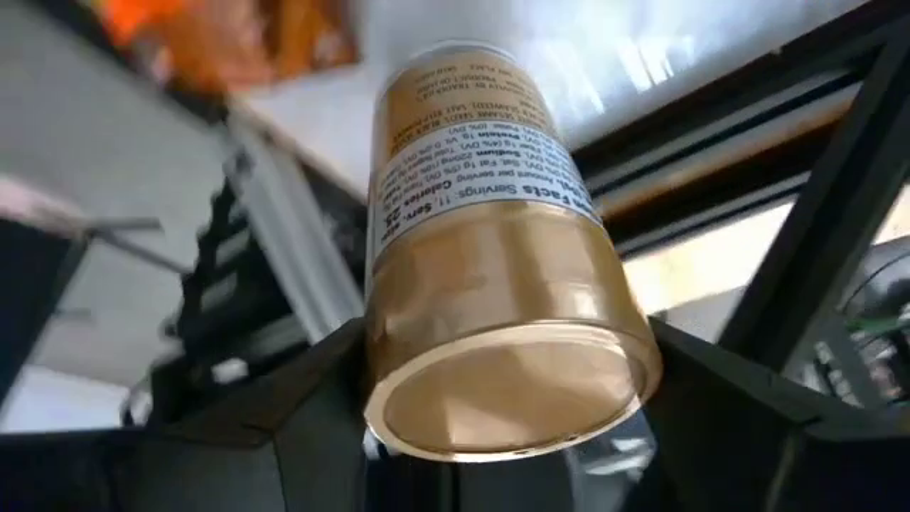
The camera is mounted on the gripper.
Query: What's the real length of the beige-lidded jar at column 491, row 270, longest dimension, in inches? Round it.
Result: The longest visible dimension of the beige-lidded jar at column 491, row 270 is 4 in.
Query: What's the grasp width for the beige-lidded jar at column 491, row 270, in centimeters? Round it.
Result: A grasp on the beige-lidded jar at column 491, row 270 requires a jaw opening of about 6 cm.
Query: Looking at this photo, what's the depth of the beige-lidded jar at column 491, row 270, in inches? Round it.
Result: The z-distance from the camera to the beige-lidded jar at column 491, row 270 is 3 in.
